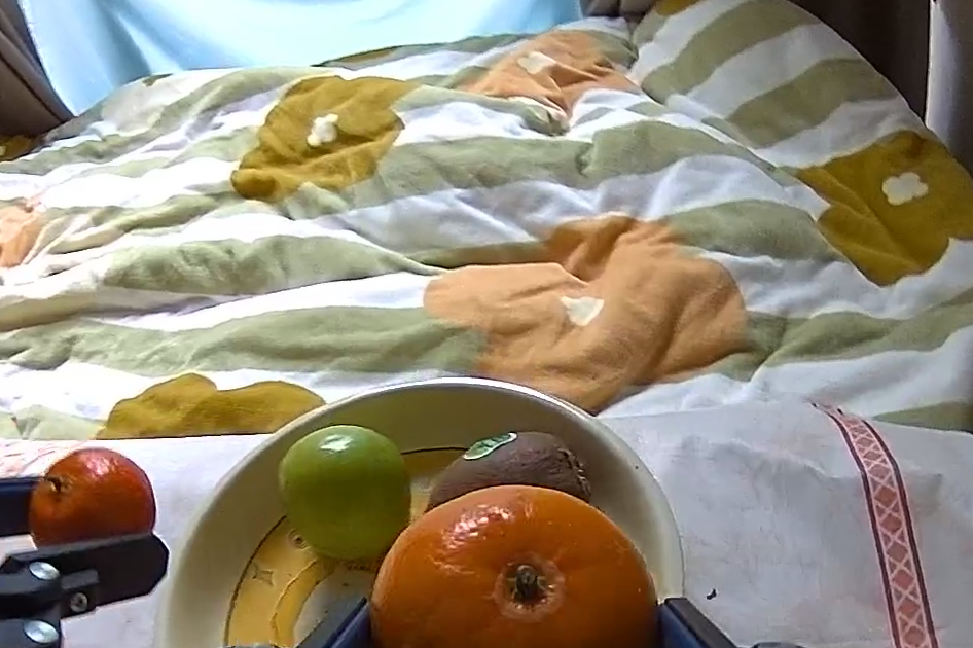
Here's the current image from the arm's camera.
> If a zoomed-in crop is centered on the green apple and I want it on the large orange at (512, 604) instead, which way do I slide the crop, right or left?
Right
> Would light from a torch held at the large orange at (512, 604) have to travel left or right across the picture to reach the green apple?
Left
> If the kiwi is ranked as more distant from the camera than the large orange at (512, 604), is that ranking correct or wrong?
Correct
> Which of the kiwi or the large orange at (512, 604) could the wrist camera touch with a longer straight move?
The kiwi
